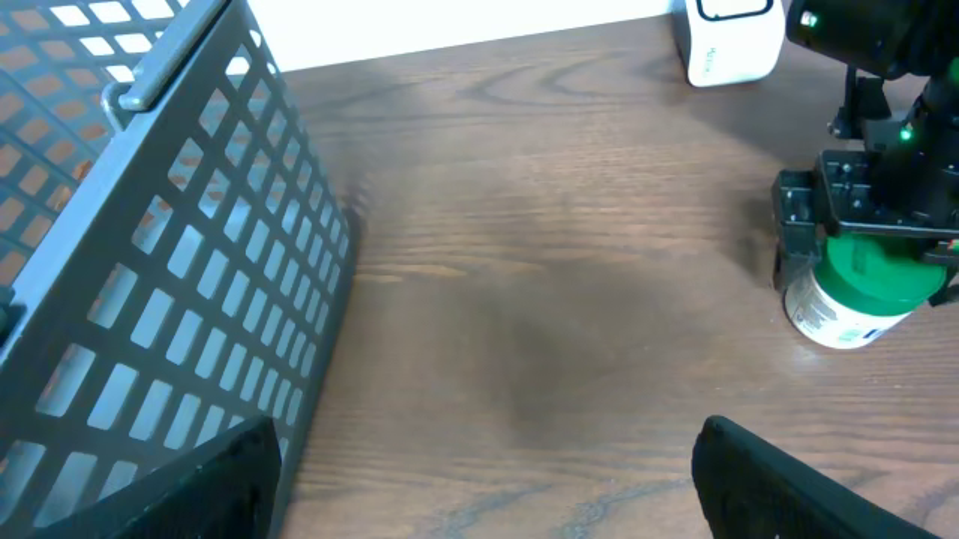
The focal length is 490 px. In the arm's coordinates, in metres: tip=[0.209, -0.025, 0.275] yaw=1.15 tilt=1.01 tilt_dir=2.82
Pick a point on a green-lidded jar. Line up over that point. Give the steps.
Green-lidded jar: pixel (866, 285)
Going straight down, the gripper lands at: (540, 531)
Offset right in the picture: about 0.209 m
Offset up in the picture: about 0.128 m
Picture right, in the arm's axes = (cos(yaw), sin(yaw)) = (cos(1.15), sin(1.15)) = (0.408, 0.913)
Picture up, in the arm's axes = (-sin(yaw), cos(yaw)) = (-0.913, 0.408)
Move = offset right * picture right + offset up * picture up = 0.209 * (0.408, 0.913) + 0.128 * (-0.913, 0.408) = (-0.032, 0.243) m
Goal = tip + move = (0.209, -0.025) + (-0.032, 0.243) = (0.177, 0.218) m
Distance to move = sqrt((-0.032)^2 + 0.243^2) = 0.245 m
Already lined up (within 0.02 m)? 0.245 >= 0.02, so no
